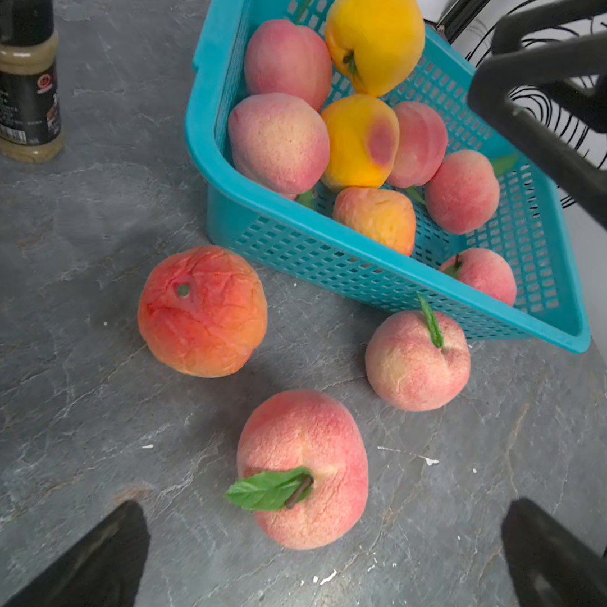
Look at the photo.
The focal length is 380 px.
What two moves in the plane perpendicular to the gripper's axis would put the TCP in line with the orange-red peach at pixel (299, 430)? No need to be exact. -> In the end effector's frame, pointing the fingers straight at the orange-red peach at pixel (299, 430) calls for a shift of 1 cm to the left and 6 cm down.
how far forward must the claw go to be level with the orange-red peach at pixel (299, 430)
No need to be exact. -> The along-axis distance from the fingertips to the orange-red peach at pixel (299, 430) works out to 9 cm.
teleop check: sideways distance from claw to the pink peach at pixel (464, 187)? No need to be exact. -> The lateral shift required before the jaws line up with the pink peach at pixel (464, 187) is 14 cm to the right.
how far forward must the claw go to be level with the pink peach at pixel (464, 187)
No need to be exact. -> The gripper's remaining advance to be level with the pink peach at pixel (464, 187) is 33 cm.
